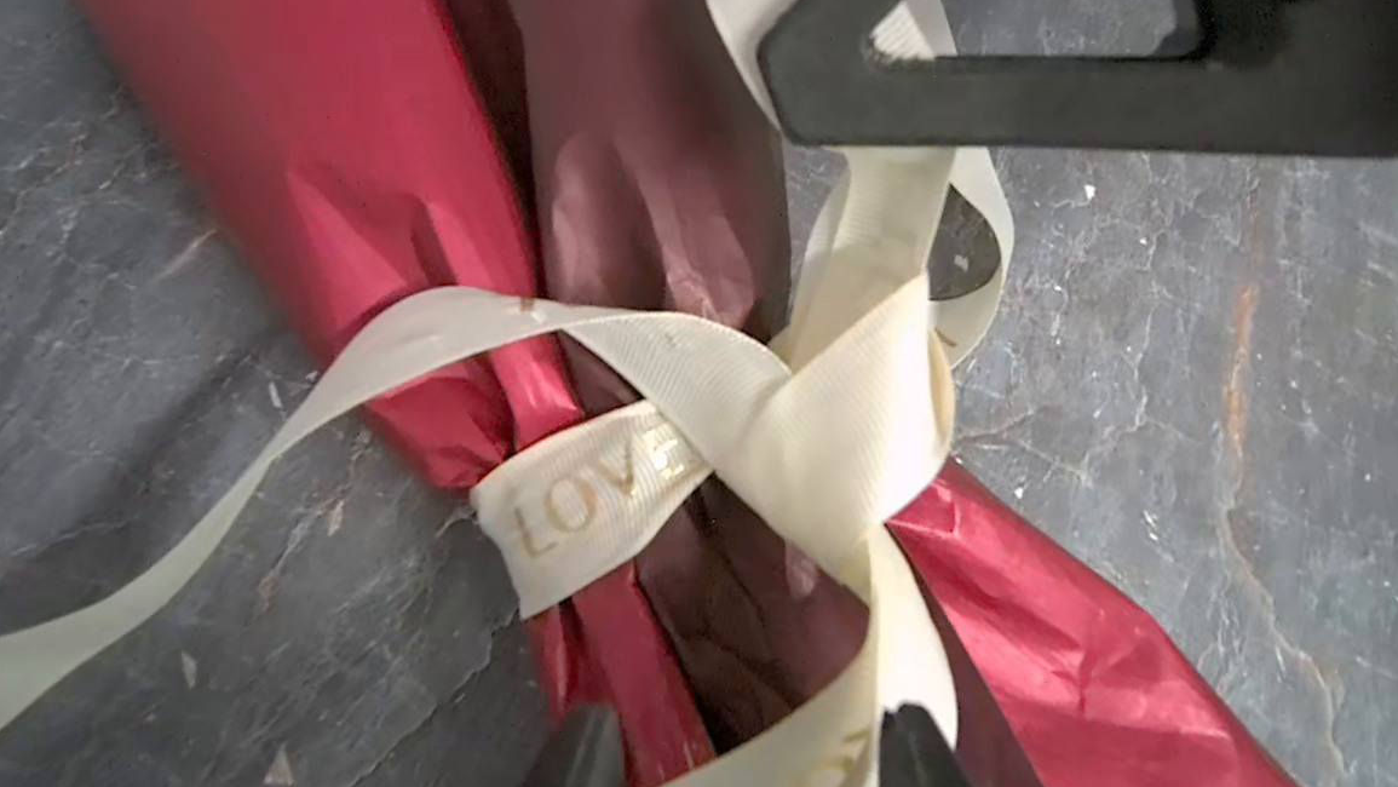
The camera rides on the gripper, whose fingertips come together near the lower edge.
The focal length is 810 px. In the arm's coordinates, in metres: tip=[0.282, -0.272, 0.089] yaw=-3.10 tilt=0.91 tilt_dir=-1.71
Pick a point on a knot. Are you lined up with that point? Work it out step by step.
Knot: at (780, 419)
Going straight down, the gripper lands at: (686, 740)
Offset right in the picture: about 0.009 m
Offset up in the picture: about 0.042 m
Picture right, in the arm's axes = (cos(yaw), sin(yaw)) = (cos(-3.10), sin(-3.10)) = (-0.999, -0.042)
Picture up, in the arm's axes = (-sin(yaw), cos(yaw)) = (0.042, -0.999)
Move = offset right * picture right + offset up * picture up = 0.009 * (-0.999, -0.042) + 0.042 * (0.042, -0.999) = (-0.007, -0.042) m
Target = tip + move = (0.282, -0.272) + (-0.007, -0.042) = (0.275, -0.314) m
Distance to move = sqrt((-0.007)^2 + (-0.042)^2) = 0.043 m
Lined up (within 0.02 m)? 0.043 >= 0.02, so no
